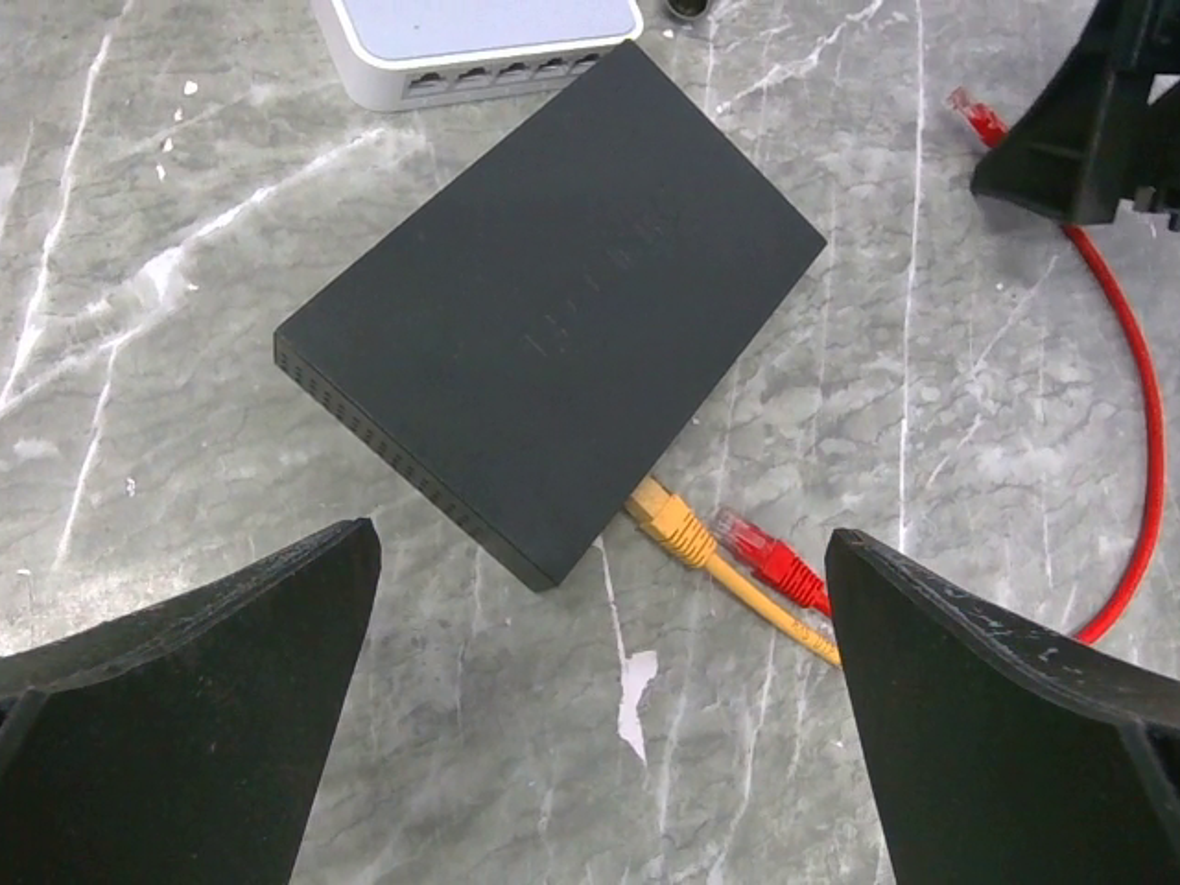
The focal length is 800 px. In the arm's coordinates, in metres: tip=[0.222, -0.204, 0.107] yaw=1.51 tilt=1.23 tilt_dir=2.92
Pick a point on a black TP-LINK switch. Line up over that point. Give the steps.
Black TP-LINK switch: at (520, 342)
Where the gripper would land: (471, 596)
Offset right in the image ≈ 0.002 m
Offset up in the image ≈ 0.068 m
Image right, in the arm's axes = (cos(yaw), sin(yaw)) = (cos(1.51), sin(1.51)) = (0.061, 0.998)
Image up, in the arm's axes = (-sin(yaw), cos(yaw)) = (-0.998, 0.061)
Move = offset right × image right + offset up × image up = 0.002 × (0.061, 0.998) + 0.068 × (-0.998, 0.061) = (-0.068, 0.006) m
New position = tip + move = (0.222, -0.204) + (-0.068, 0.006) = (0.154, -0.198) m
Distance to move = √((-0.068)² + 0.006²) = 0.068 m
Already lined up (within 0.02 m)? 0.068 ≥ 0.02, so no
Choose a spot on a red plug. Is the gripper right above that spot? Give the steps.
Red plug: at (749, 542)
Where the gripper would land: (471, 596)
Offset right in the image ≈ 0.090 m
Offset up in the image ≈ 0.022 m
Image right, in the arm's axes = (cos(yaw), sin(yaw)) = (cos(1.51), sin(1.51)) = (0.061, 0.998)
Image up, in the arm's axes = (-sin(yaw), cos(yaw)) = (-0.998, 0.061)
Move = offset right × image right + offset up × image up = 0.090 × (0.061, 0.998) + 0.022 × (-0.998, 0.061) = (-0.016, 0.091) m
New position = tip + move = (0.222, -0.204) + (-0.016, 0.091) = (0.206, -0.113) m
Distance to move = √((-0.016)² + 0.091²) = 0.092 m
Lined up (within 0.02 m)? 0.092 ≥ 0.02, so no
